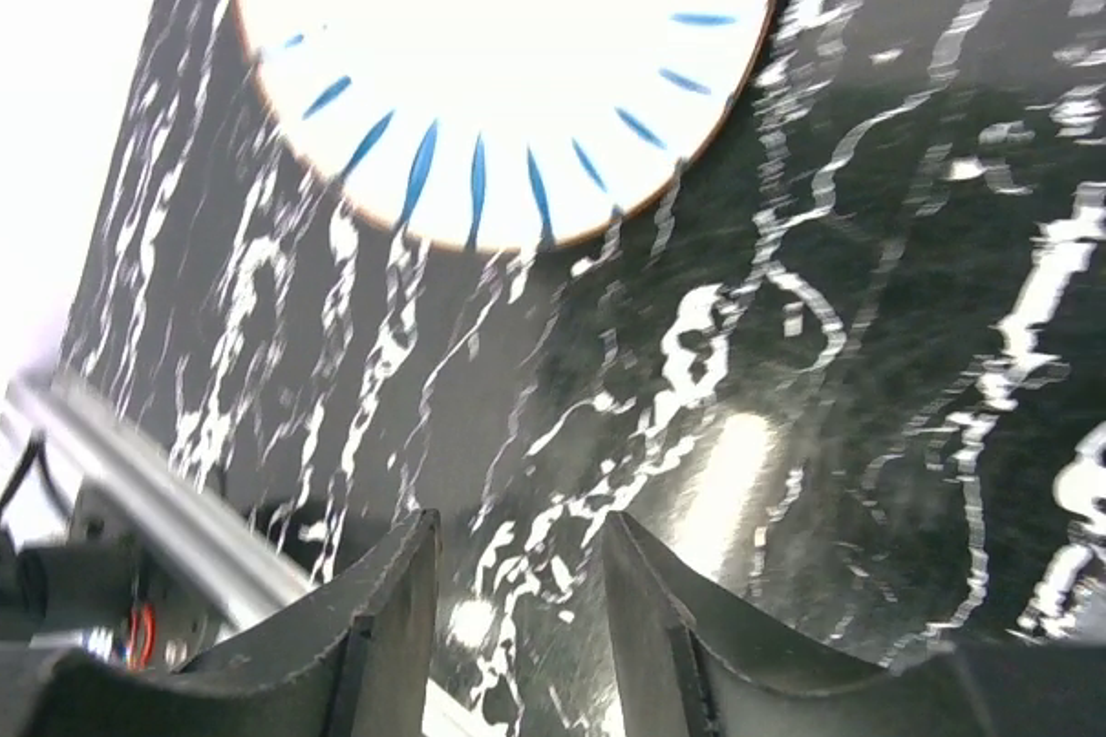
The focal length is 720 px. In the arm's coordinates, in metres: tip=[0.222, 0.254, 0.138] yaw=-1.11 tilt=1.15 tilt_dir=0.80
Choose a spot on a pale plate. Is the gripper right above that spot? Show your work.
Pale plate: pixel (563, 72)
Where the gripper would land: (740, 538)
Error right in the picture ≈ -0.051 m
Error up in the picture ≈ 0.186 m
Picture right, in the arm's axes = (cos(yaw), sin(yaw)) = (cos(-1.11), sin(-1.11)) = (0.445, -0.896)
Picture up, in the arm's axes = (-sin(yaw), cos(yaw)) = (0.896, 0.445)
Move = error right × picture right + error up × picture up = -0.051 × (0.445, -0.896) + 0.186 × (0.896, 0.445) = (0.144, 0.128) m
New position = tip + move = (0.222, 0.254) + (0.144, 0.128) = (0.366, 0.382) m
Length of the move = √(0.144² + 0.128²) = 0.193 m
Lined up (within 0.02 m)? 0.193 ≥ 0.02, so no
